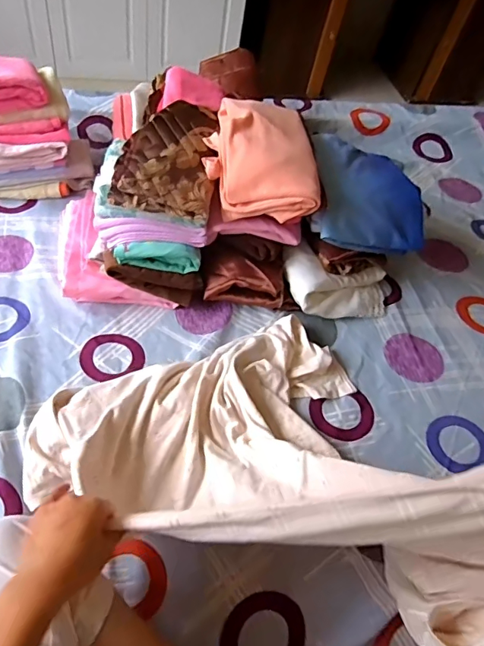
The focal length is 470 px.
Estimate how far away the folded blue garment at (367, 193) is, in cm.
77.4
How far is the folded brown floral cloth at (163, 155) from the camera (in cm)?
72.4
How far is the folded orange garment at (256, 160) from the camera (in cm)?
71.8
